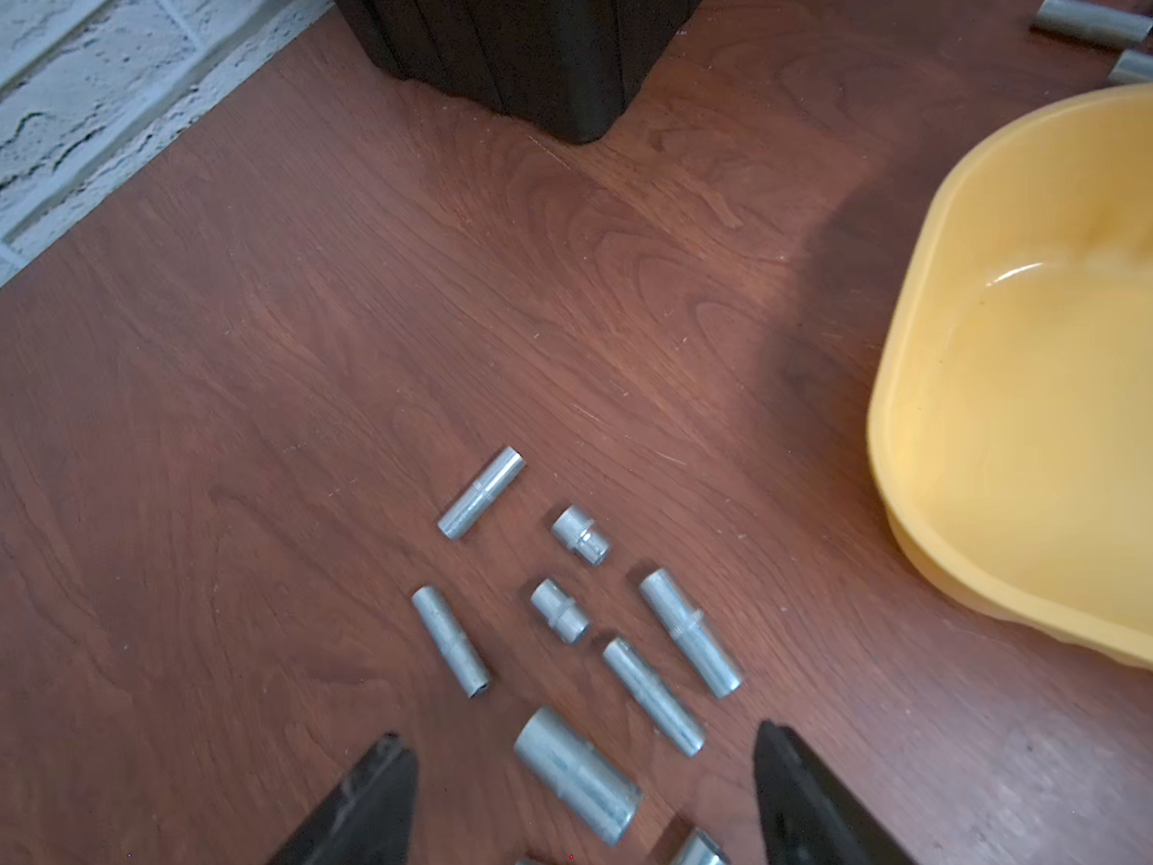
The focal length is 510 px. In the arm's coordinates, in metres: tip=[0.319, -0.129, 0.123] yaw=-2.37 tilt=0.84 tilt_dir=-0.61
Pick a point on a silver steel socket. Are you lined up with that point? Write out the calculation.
Silver steel socket: at (633, 671)
Where the gripper would land if lowered straight down: (649, 695)
Offset right in the image ≈ -0.006 m
Offset up in the image ≈ 0.008 m
Image right, in the arm's axes = (cos(yaw), sin(yaw)) = (cos(-2.37), sin(-2.37)) = (-0.717, -0.697)
Image up, in the arm's axes = (-sin(yaw), cos(yaw)) = (0.697, -0.717)
Move = offset right × image right + offset up × image up = -0.006 × (-0.717, -0.697) + 0.008 × (0.697, -0.717) = (0.010, -0.002) m
Goal = tip + move = (0.319, -0.129) + (0.010, -0.002) = (0.329, -0.131) m
Length of the move = √(0.010² + (-0.002)²) = 0.010 m
Lined up (within 0.02 m)? 0.010 < 0.02, so yes
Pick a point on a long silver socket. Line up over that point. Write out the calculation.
Long silver socket: at (597, 792)
Where the gripper would land if lowered straight down: (649, 695)
Offset right in the image ≈ -0.019 m
Offset up in the image ≈ -0.029 m
Image right, in the arm's axes = (cos(yaw), sin(yaw)) = (cos(-2.37), sin(-2.37)) = (-0.717, -0.697)
Image up, in the arm's axes = (-sin(yaw), cos(yaw)) = (0.697, -0.717)
Move = offset right × image right + offset up × image up = -0.019 × (-0.717, -0.697) + (-0.029) × (0.697, -0.717) = (-0.007, 0.034) m
Goal = tip + move = (0.319, -0.129) + (-0.007, 0.034) = (0.312, -0.095) m
Length of the move = √((-0.007)² + 0.034²) = 0.035 m
Lined up before moving (within 0.02 m)? 0.035 ≥ 0.02, so no
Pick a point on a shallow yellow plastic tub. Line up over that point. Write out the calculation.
Shallow yellow plastic tub: at (1101, 407)
Where the gripper would land if lowered straight down: (649, 695)
Offset right in the image ≈ 0.178 m
Offset up in the image ≈ 0.098 m
Image right, in the arm's axes = (cos(yaw), sin(yaw)) = (cos(-2.37), sin(-2.37)) = (-0.717, -0.697)
Image up, in the arm's axes = (-sin(yaw), cos(yaw)) = (0.697, -0.717)
Move = offset right × image right + offset up × image up = 0.178 × (-0.717, -0.697) + 0.098 × (0.697, -0.717) = (-0.059, -0.194) m
Goal = tip + move = (0.319, -0.129) + (-0.059, -0.194) = (0.260, -0.323) m
Length of the move = √((-0.059)² + (-0.194)²) = 0.203 m
Lined up before moving (within 0.02 m)? 0.203 ≥ 0.02, so no
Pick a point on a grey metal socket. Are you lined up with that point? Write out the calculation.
Grey metal socket: at (501, 470)
Where the gripper would land if lowered straight down: (649, 695)
Offset right in the image ≈ -0.063 m
Offset up in the image ≈ 0.086 m
Image right, in the arm's axes = (cos(yaw), sin(yaw)) = (cos(-2.37), sin(-2.37)) = (-0.717, -0.697)
Image up, in the arm's axes = (-sin(yaw), cos(yaw)) = (0.697, -0.717)
Move = offset right × image right + offset up × image up = -0.063 × (-0.717, -0.697) + 0.086 × (0.697, -0.717) = (0.105, -0.018) m
Goal = tip + move = (0.319, -0.129) + (0.105, -0.018) = (0.424, -0.147) m
Length of the move = √(0.105² + (-0.018)²) = 0.107 m
Lined up (within 0.02 m)? 0.107 ≥ 0.02, so no
